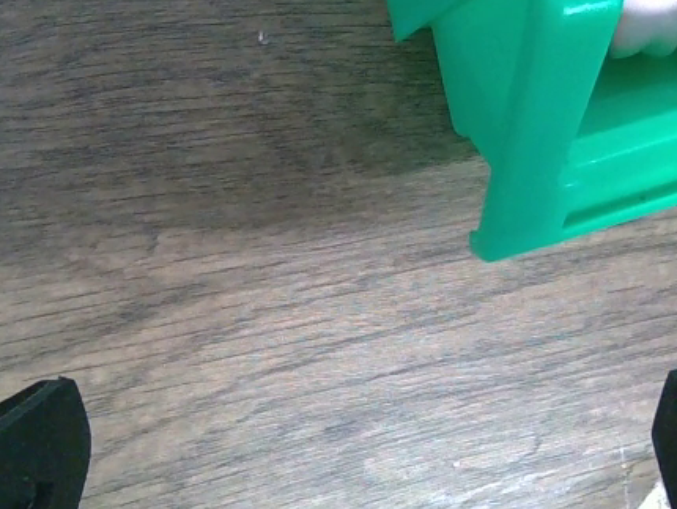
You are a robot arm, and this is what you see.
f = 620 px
the 3d offset from hand to the green plastic tray at (591, 144) in hand frame
In cm, please.
right: 4, then up: 3, then forward: 3
